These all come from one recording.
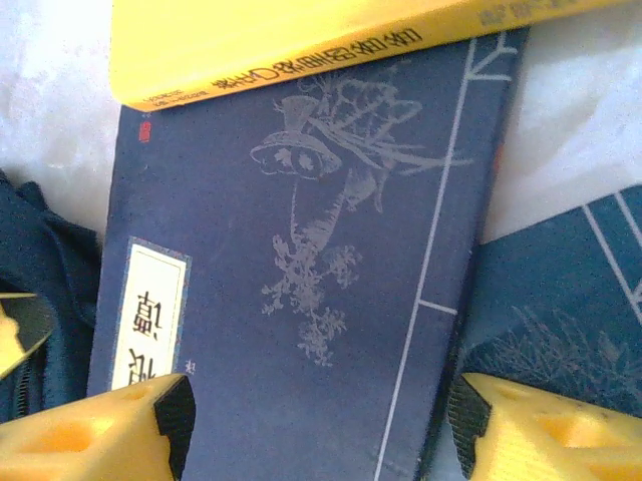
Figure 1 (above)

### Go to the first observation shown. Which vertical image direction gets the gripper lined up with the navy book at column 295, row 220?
Up.

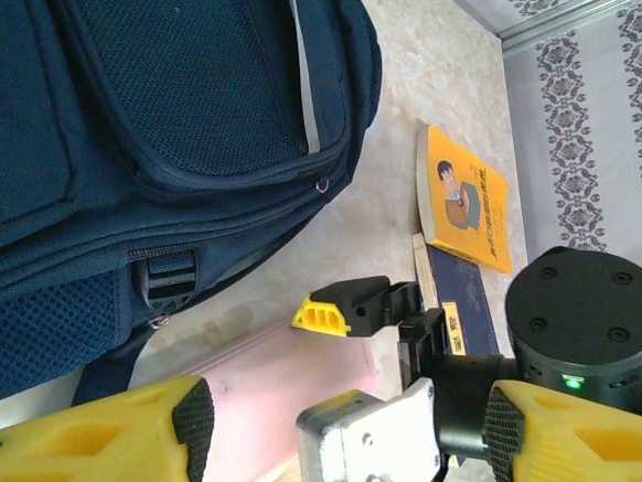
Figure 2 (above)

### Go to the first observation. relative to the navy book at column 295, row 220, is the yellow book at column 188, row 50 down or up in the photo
Up.

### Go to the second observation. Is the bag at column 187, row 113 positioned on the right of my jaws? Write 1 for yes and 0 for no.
0

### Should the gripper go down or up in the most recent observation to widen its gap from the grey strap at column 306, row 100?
Down.

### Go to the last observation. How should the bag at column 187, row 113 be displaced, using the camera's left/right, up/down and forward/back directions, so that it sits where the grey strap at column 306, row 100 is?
5.0 centimeters right / 2.0 centimeters up / 4.3 centimeters forward.

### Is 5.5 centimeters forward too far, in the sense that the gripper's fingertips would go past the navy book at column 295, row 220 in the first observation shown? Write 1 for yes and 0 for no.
1

